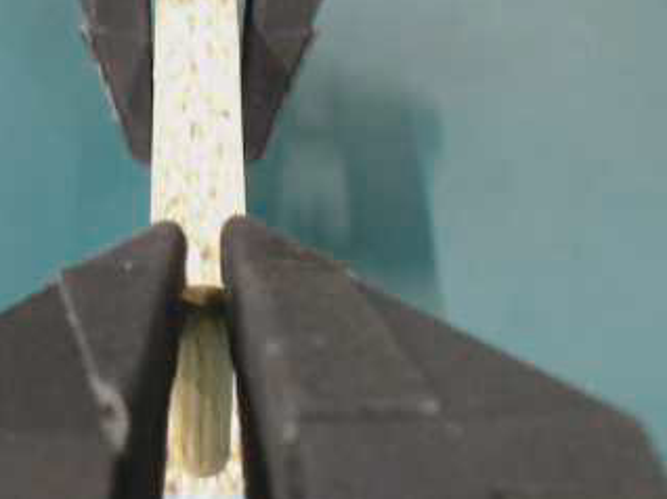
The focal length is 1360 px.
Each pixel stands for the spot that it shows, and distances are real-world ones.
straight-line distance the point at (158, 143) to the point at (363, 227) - 2.6 inches
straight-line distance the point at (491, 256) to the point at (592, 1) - 3.7 inches
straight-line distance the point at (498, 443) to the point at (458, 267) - 7.6 inches
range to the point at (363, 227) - 11.3 inches
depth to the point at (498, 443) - 3.5 inches
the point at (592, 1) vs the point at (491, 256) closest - The point at (491, 256)
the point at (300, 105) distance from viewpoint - 12.4 inches
